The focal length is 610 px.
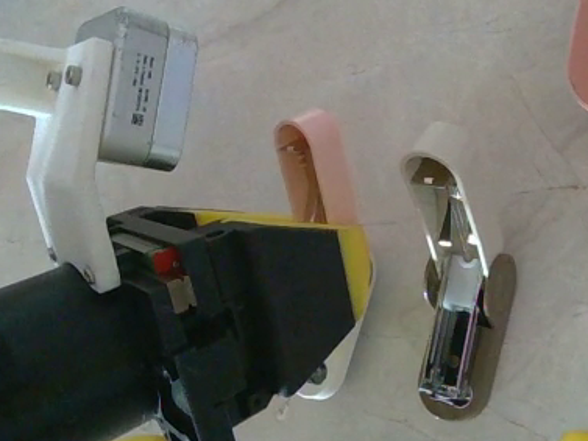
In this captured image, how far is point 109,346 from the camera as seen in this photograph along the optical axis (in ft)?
0.581

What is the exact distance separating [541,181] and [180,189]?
0.210 metres

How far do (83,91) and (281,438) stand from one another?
0.178 meters

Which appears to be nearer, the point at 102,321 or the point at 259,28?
the point at 102,321

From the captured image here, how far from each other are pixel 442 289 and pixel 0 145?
41.8cm

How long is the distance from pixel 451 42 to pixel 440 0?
2.5 centimetres

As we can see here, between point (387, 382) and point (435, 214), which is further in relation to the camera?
point (387, 382)

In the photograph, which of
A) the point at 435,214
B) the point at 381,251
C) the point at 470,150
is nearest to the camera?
the point at 470,150

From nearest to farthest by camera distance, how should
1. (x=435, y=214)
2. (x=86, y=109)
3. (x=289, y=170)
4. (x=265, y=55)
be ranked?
(x=86, y=109), (x=435, y=214), (x=289, y=170), (x=265, y=55)

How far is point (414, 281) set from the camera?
0.257 meters

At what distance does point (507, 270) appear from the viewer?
0.727ft

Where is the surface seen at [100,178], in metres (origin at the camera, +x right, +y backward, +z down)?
(-0.127, -0.418, -0.028)

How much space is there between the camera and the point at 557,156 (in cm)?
23.3

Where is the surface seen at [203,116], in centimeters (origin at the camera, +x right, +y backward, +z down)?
(-5.3, -37.1, -6.2)

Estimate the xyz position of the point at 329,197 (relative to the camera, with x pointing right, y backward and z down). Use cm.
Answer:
(1.4, -23.3, -0.9)

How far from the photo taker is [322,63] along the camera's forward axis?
324 mm

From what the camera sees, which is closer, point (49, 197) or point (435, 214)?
point (49, 197)

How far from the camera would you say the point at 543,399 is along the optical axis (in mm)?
212

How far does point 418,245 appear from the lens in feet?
0.855

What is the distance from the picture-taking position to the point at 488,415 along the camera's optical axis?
0.731 feet

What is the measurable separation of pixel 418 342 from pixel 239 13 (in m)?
0.233

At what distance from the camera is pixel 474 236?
20.3 cm

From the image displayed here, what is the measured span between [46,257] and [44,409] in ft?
0.932
